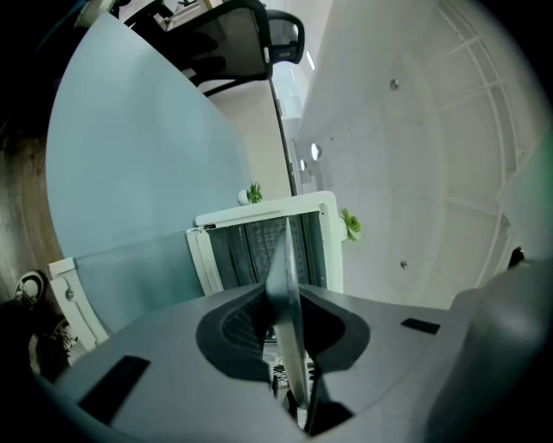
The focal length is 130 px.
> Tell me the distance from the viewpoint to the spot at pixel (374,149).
102.2 inches.
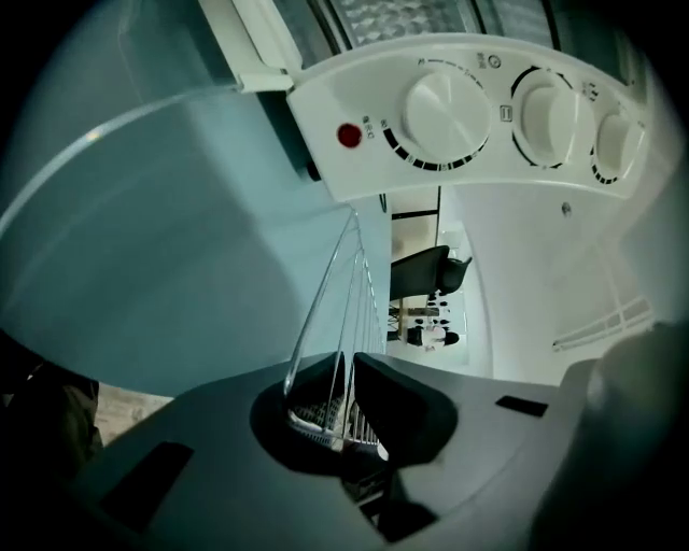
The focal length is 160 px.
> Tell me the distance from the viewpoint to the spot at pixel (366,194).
3.5 inches.
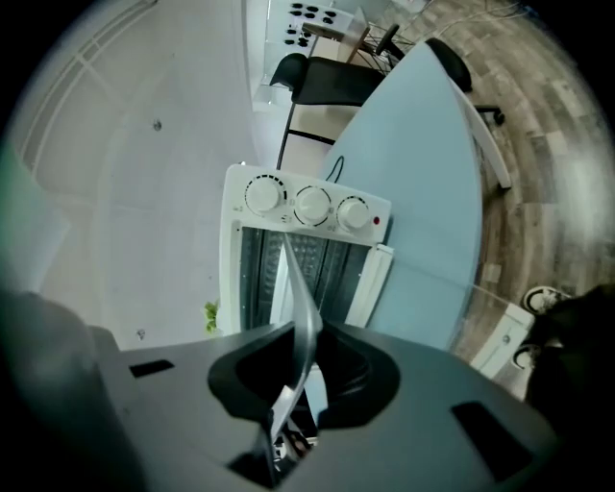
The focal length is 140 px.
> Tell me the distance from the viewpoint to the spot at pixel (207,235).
153.0 inches.
